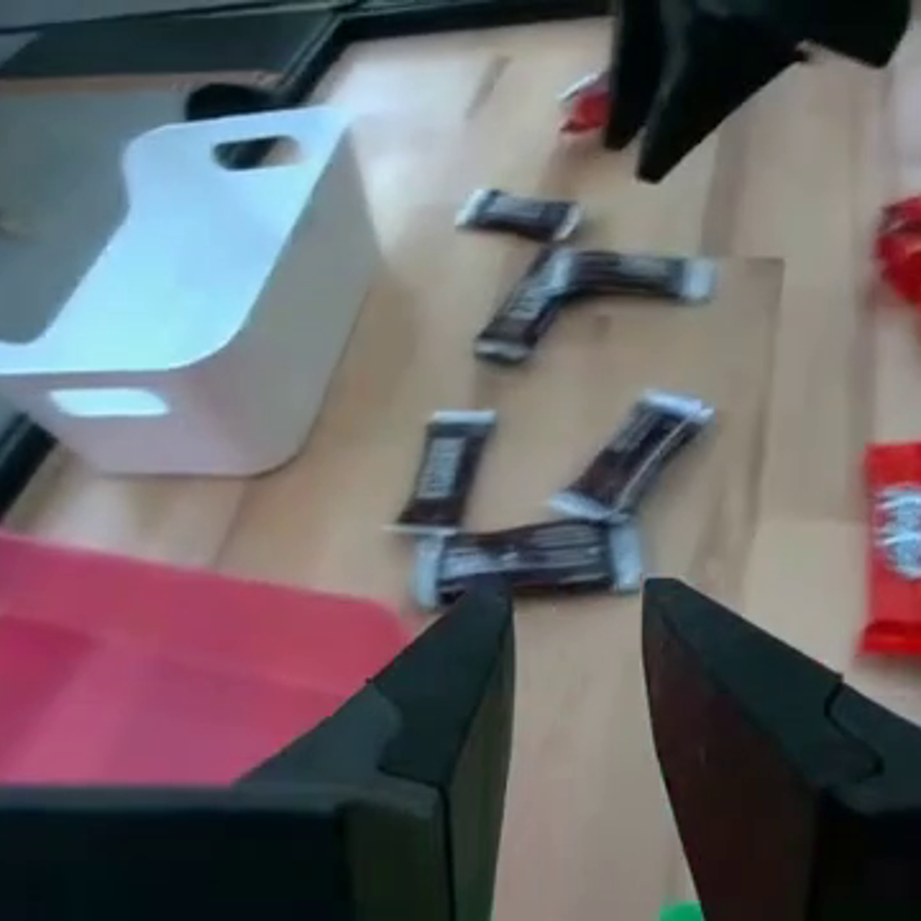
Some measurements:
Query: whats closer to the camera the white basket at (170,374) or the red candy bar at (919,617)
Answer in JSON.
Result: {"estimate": "red candy bar"}
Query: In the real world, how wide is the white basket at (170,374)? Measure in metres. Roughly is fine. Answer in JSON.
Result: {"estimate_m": 0.21}
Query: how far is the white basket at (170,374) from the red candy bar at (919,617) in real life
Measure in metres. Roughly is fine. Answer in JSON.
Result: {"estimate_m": 0.29}
